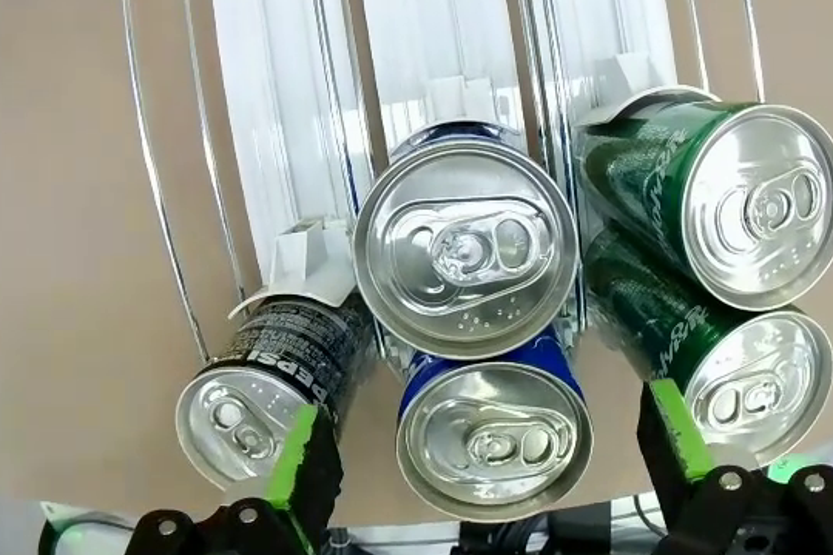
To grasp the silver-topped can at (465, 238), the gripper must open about 2 inches.
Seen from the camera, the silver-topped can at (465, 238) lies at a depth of 5 inches.
